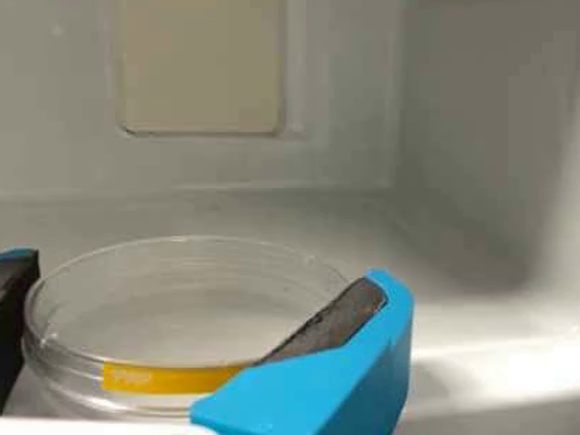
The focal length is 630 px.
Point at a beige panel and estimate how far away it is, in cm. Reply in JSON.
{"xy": [197, 16], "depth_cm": 37.9}
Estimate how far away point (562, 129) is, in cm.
24.8
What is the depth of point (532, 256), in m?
0.267
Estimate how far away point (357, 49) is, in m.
0.403
